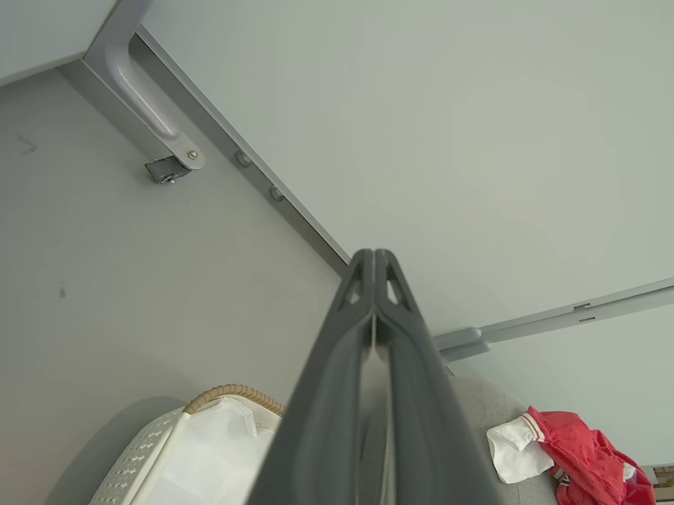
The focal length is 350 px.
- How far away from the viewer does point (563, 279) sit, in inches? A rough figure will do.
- Somewhere near 28 in.
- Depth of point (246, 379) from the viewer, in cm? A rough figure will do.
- Depth: 58 cm.
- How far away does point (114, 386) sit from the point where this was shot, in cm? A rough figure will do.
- Looks like 44 cm.
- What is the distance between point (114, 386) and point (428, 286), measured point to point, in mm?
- I'd say 622 mm.
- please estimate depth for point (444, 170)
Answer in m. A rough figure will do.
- I'd say 0.60 m.
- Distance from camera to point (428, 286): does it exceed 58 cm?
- Yes.
